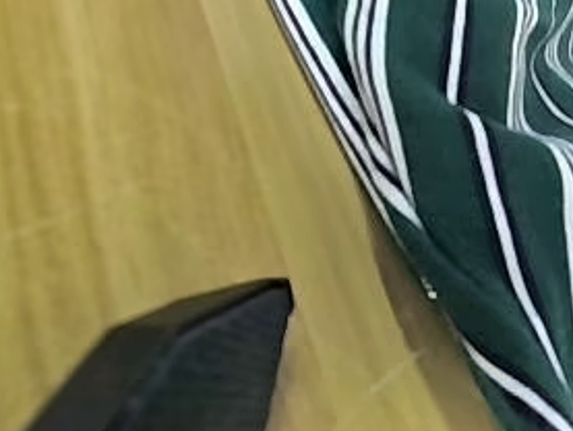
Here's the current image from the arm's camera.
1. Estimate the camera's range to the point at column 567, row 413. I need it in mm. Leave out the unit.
106
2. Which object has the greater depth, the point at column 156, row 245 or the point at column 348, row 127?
point at column 348, row 127
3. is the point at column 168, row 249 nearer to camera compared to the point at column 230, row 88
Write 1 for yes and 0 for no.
1
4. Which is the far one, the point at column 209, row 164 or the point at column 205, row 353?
point at column 209, row 164
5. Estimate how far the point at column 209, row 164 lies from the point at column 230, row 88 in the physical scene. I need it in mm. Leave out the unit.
23
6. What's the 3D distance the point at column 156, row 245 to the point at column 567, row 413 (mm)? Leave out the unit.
81
